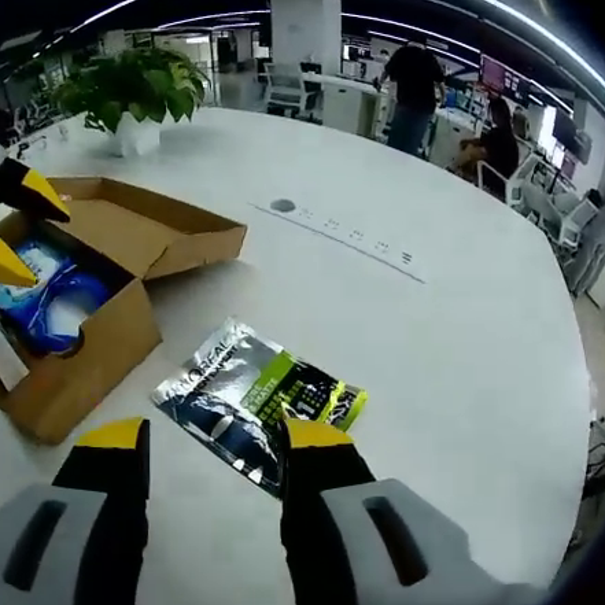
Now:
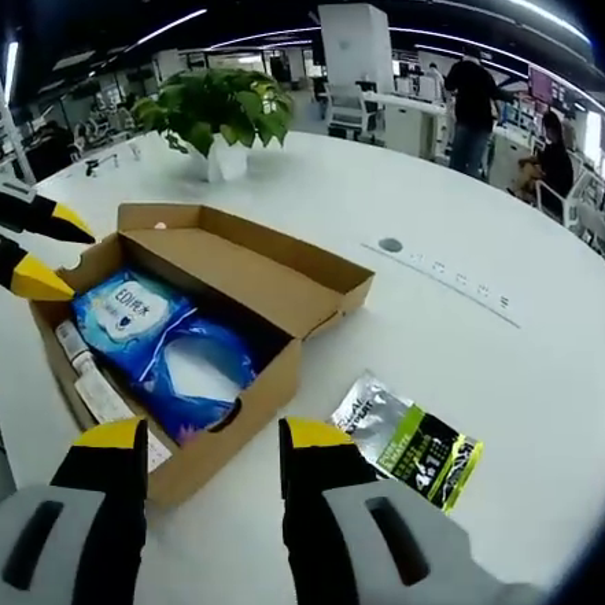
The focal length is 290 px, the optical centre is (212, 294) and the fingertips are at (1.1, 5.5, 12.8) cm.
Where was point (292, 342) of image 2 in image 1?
[134, 281]
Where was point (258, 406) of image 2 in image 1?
[110, 342]
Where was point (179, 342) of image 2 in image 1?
[61, 294]
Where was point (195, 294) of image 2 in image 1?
[74, 251]
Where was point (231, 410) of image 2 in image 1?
[78, 341]
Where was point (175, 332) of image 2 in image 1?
[56, 286]
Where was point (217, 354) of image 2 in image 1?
[87, 301]
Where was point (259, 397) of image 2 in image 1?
[106, 330]
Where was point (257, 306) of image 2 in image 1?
[112, 254]
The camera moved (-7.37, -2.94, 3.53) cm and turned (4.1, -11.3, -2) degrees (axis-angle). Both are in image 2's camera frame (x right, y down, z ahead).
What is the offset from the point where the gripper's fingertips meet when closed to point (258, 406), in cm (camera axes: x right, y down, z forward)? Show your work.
Match in image 1: (110, 342)
Lens distortion: too large to triangulate
Depth ≈ 19.9 cm
Right of the camera ≈ 3.4 cm
Down from the camera ≈ 8.3 cm
From the fingertips = (right, down, depth) − fingertips = (3.4, 8.3, 19.9) − (1.1, 5.5, 12.8) = (2.3, 2.8, 7.1) cm
Would closing now pinch that exact spot? no
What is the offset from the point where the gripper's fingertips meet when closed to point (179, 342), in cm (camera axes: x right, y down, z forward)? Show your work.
Match in image 1: (61, 294)
Lens distortion: too large to triangulate
Depth ≈ 26.9 cm
Right of the camera = (x − centre x) × depth / focal length = (179 − 212) × 26.9 / 290 = -3.1 cm
Down from the camera = (y − centre y) × depth / focal length = (342 − 294) × 26.9 / 290 = 4.5 cm
From the fingertips = (right, down, depth) − fingertips = (-3.1, 4.5, 26.9) − (1.1, 5.5, 12.8) = (-4.2, -1.0, 14.1) cm
Would closing now pinch that exact spot? no
